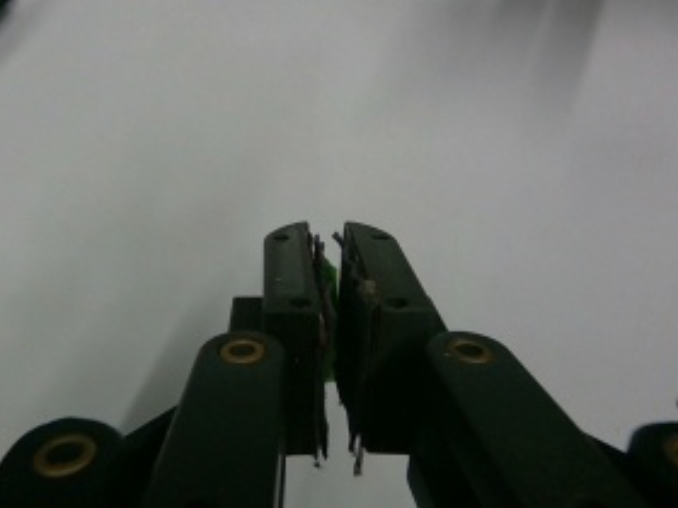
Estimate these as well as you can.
How much distance separates the camera from the point at (223, 158)?
0.169 meters
From this vantage point, how far off is the point at (449, 209)?
0.177 meters
what is distance between the point at (131, 245) and the point at (449, 209)
0.101 meters
